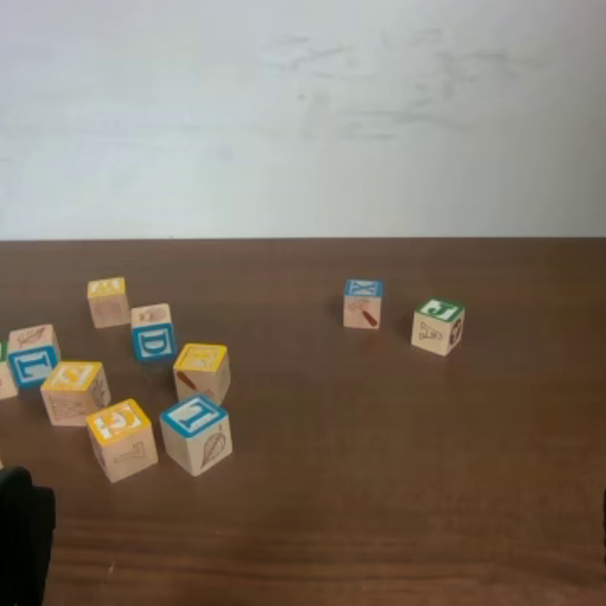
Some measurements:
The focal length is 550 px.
In this image, the yellow-faced cube located at column 123, row 435 sits on the gripper's left.
The distance separating the wooden cube located at column 197, row 436 from the fingertips is 9 inches.
The fingertips would draw level with the yellow-faced cube located at column 123, row 435 after a forward move of 7 inches.
